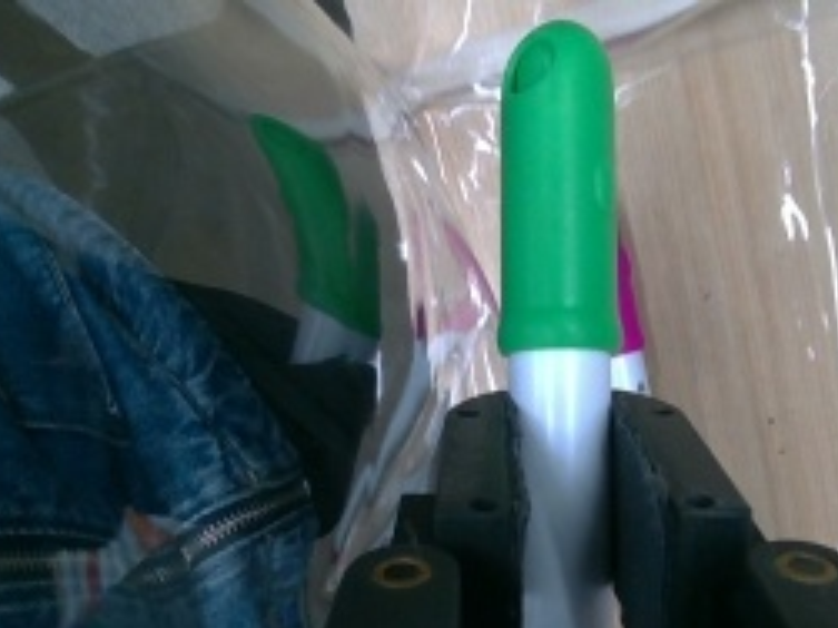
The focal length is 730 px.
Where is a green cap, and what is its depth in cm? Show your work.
Pixel: (559, 91)
Opposite edges: (502, 187), (612, 187)
Size in the image = 612 − 502 = 110 px
Actual size ≈ 1.7 cm
Depth = focal length × actual size ÷ size in the image = 730 × 1.7 ÷ 110 = 11.3 cm
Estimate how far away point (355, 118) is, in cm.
20.3
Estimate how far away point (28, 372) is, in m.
0.235
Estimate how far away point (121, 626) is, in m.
0.220
